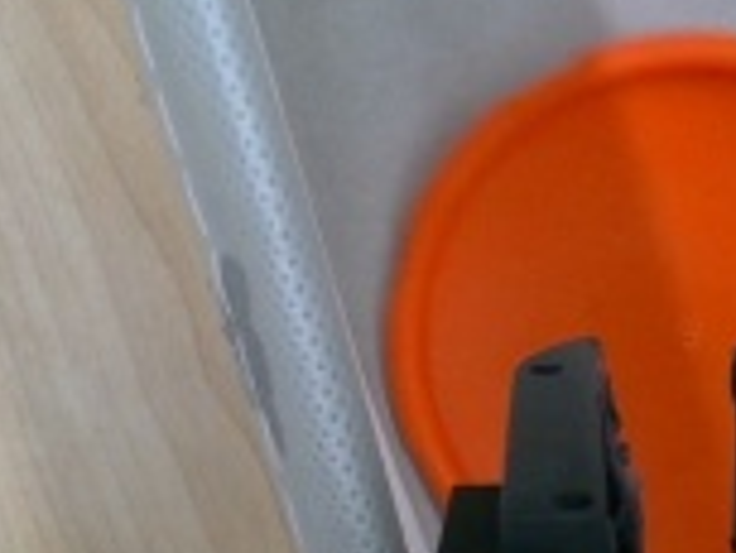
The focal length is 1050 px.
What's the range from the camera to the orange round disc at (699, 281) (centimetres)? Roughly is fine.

27 centimetres

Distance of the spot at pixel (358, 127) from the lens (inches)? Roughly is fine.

11 inches

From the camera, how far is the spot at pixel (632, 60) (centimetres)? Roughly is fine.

26 centimetres

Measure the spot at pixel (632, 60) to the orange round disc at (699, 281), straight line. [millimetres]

60 millimetres

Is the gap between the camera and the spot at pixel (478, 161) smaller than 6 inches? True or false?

false

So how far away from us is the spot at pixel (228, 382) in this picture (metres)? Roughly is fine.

0.28 metres

